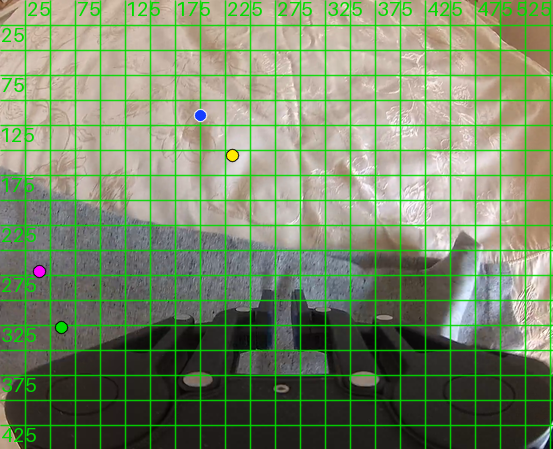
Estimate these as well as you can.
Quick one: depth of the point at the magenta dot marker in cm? 21.7cm
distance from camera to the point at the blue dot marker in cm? 30.6cm
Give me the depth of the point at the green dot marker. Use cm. 20.7cm
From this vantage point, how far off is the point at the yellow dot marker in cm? 29.8cm
